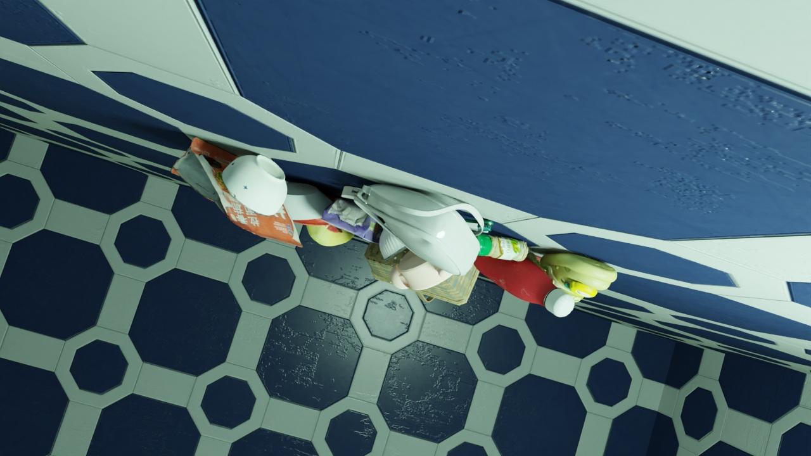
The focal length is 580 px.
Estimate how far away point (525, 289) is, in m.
1.038
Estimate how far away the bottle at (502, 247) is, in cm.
103.5
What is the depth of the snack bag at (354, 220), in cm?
116.3
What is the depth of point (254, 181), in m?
0.961
